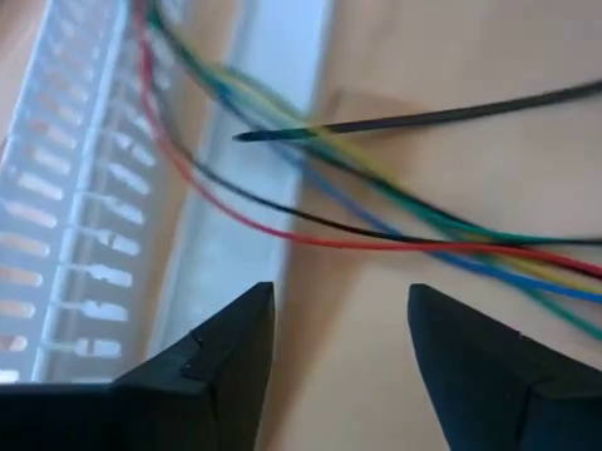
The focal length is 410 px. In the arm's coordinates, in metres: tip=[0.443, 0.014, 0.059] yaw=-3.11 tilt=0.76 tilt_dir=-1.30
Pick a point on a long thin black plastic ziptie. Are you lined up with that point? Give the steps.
Long thin black plastic ziptie: at (568, 94)
Where the gripper would land, going straight down: (365, 332)
Offset right in the image: about 0.091 m
Offset up in the image: about 0.090 m
Image right, in the arm's axes = (cos(yaw), sin(yaw)) = (cos(-3.11), sin(-3.11)) = (-1.000, -0.032)
Image up, in the arm's axes = (-sin(yaw), cos(yaw)) = (0.032, -1.000)
Move = offset right * image right + offset up * image up = 0.091 * (-1.000, -0.032) + 0.090 * (0.032, -1.000) = (-0.088, -0.093) m
Target = tip + move = (0.443, 0.014) + (-0.088, -0.093) = (0.355, -0.079) m
Distance to move = sqrt((-0.088)^2 + (-0.093)^2) = 0.128 m
Lined up (within 0.02 m)? 0.128 >= 0.02, so no
